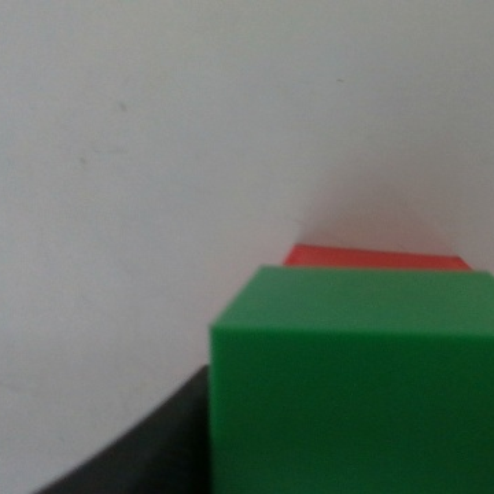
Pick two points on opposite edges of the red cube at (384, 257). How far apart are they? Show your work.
Physical size: about 5.1 cm
Edge pixels: (289, 255), (463, 259)
Apparent size = sqrt((463 - 289)^2 + (259 - 255)^2) = 174 px
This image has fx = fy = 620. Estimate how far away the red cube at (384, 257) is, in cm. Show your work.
Distance = focal length * physical size / apparent size = 620 * 5.1 / 174 = 18.2 cm
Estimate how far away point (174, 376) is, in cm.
19.3
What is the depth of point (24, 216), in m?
0.19
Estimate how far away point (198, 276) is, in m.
0.19
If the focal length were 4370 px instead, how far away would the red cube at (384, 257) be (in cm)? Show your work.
Distance = focal length * physical size / apparent size = 4370 * 5.1 / 174 = 128.1 cm
